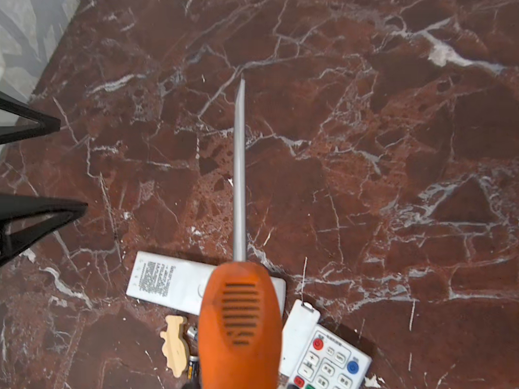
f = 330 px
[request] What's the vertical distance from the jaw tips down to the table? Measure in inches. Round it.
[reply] 9 in
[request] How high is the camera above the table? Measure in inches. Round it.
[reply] 12 in
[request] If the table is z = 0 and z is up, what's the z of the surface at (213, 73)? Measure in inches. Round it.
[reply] 0 in
